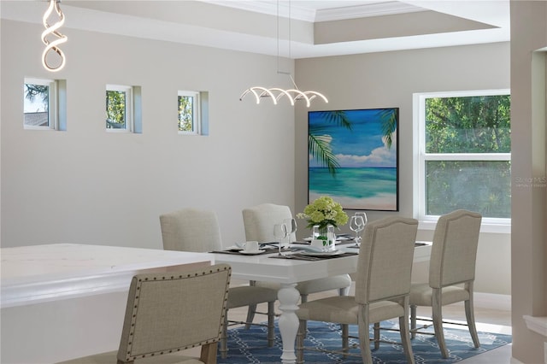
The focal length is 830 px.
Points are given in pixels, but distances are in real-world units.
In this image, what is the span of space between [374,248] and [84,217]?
2.96 metres

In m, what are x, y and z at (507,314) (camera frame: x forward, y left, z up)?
(7.31, -2.06, -1.17)

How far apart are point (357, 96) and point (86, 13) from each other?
328 centimetres

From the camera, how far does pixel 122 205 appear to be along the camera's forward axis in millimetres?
7199

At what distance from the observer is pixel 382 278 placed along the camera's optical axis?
499 cm

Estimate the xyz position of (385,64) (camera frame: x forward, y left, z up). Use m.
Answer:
(8.35, -1.12, 1.18)

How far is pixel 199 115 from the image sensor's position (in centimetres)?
806

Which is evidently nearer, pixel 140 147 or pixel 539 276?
pixel 539 276

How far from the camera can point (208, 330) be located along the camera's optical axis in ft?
9.71

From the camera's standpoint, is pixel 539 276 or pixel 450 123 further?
pixel 450 123

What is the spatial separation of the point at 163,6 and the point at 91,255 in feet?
11.0

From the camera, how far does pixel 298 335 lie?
522 cm

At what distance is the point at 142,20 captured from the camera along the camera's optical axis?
21.3 feet

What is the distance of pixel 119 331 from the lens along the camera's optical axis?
3.48 m

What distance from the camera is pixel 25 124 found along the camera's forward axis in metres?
6.54

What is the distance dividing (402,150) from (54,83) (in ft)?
11.3

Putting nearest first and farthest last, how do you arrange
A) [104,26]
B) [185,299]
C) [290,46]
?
[185,299] < [104,26] < [290,46]

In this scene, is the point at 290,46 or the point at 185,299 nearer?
the point at 185,299

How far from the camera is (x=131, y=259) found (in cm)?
348

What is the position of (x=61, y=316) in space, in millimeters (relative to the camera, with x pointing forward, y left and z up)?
(3219, 819, -521)

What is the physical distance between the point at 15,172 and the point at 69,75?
3.09 ft

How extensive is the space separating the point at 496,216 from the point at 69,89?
4.05 meters

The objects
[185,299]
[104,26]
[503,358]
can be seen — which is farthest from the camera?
[104,26]
